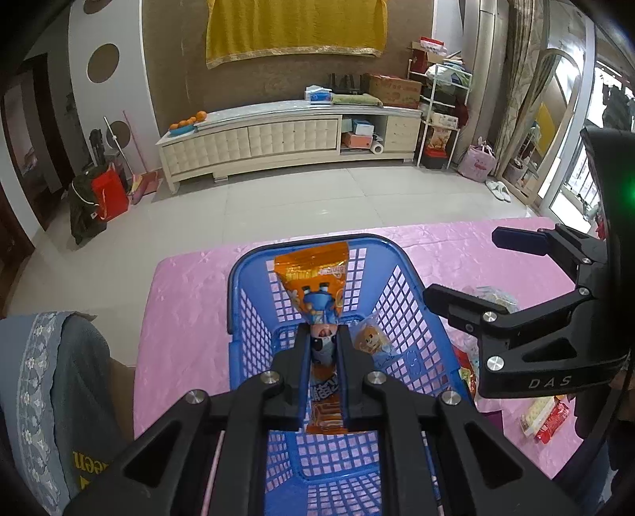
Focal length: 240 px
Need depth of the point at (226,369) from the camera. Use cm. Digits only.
26.8
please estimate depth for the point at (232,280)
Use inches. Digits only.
8.2
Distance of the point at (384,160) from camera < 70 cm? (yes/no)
No
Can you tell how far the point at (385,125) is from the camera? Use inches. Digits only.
51.3
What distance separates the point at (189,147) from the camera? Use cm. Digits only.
110.8
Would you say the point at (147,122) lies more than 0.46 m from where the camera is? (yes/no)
Yes
